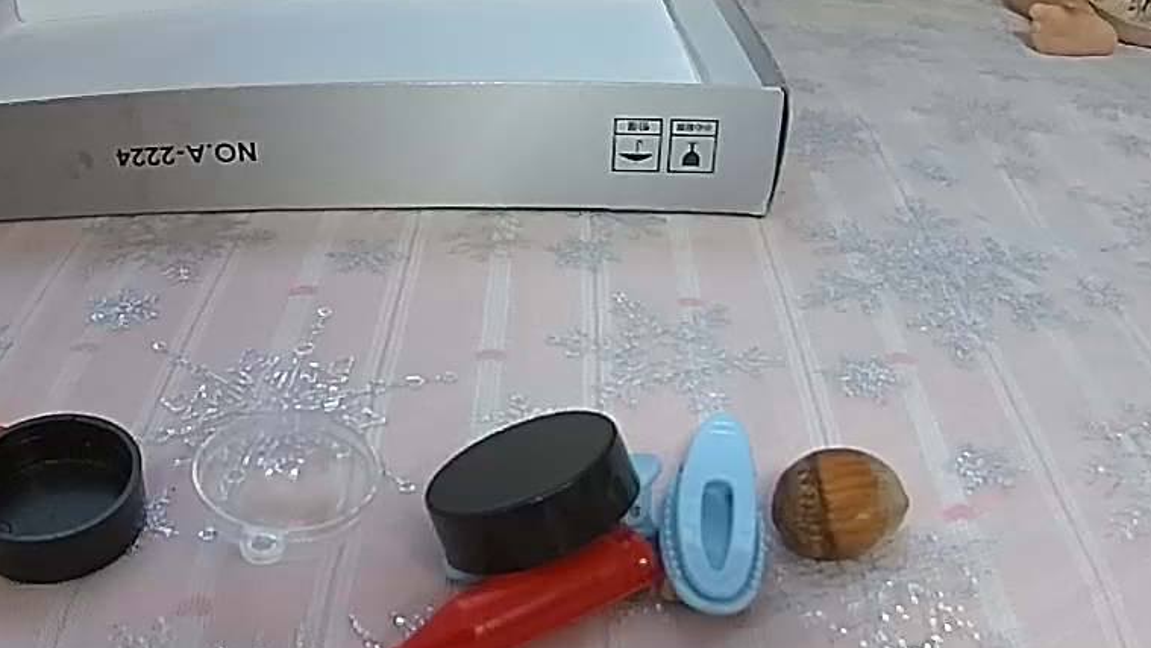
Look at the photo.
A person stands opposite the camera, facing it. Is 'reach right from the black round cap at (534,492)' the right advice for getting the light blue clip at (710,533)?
No

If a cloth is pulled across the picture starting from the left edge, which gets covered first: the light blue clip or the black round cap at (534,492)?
The black round cap

